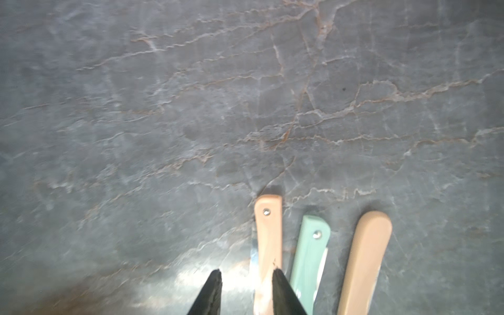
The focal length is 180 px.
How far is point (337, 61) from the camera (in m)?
0.136
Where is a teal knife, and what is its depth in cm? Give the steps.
Location: (310, 257)
Edges: (293, 261), (323, 267)
Span in the image = sqrt((323 - 293)^2 + (267 - 261)^2) = 31 px
Physical span: about 2.4 cm
Distance from the camera = focal length * physical span / span in the image = 180 * 2.4 / 31 = 13.9 cm
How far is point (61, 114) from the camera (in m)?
0.153
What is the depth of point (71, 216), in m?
0.159
